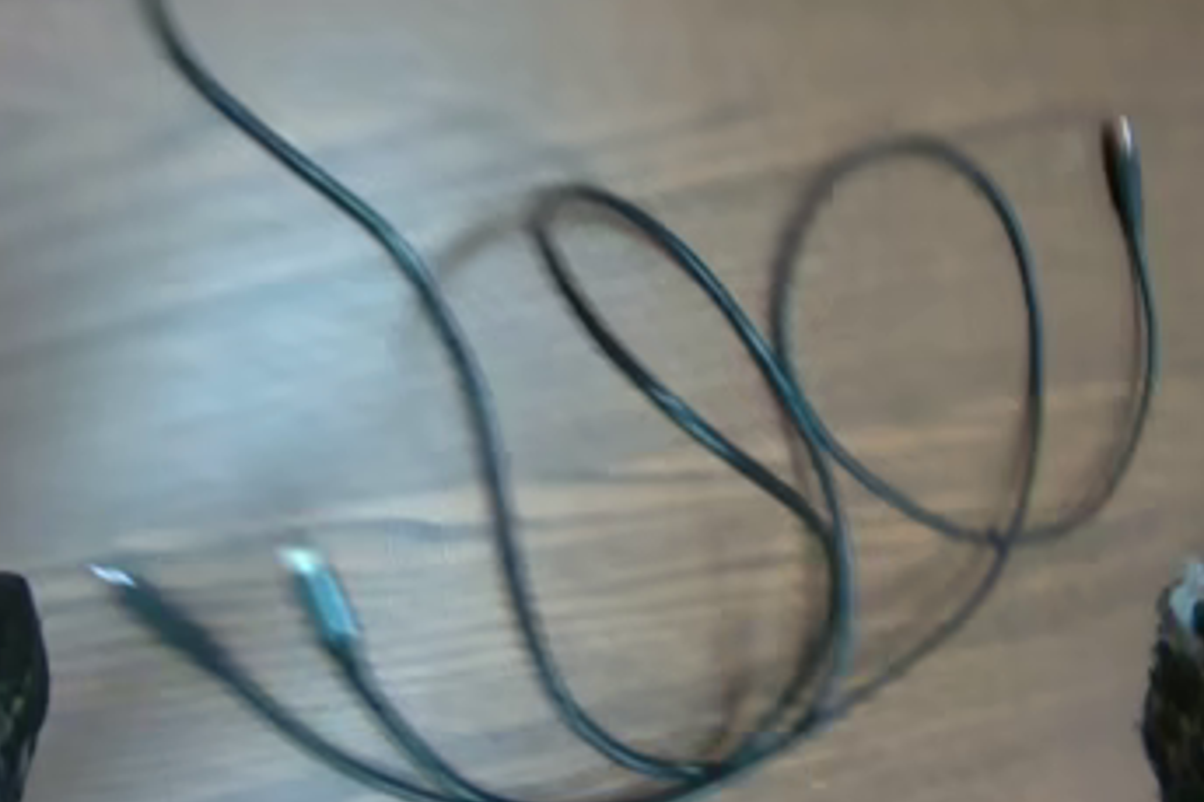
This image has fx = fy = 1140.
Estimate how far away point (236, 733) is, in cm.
31.2
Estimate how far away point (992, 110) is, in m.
0.47
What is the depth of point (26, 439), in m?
0.30
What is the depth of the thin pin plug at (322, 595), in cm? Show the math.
Actual span ≈ 3.2 cm
Edges: (300, 548), (347, 650)
Span in the image = √((347 − 300)² + (650 − 548)²) = 112 px
Depth = focal length × actual span ÷ span in the image = 1140 × 3.2 ÷ 112 = 32.6 cm
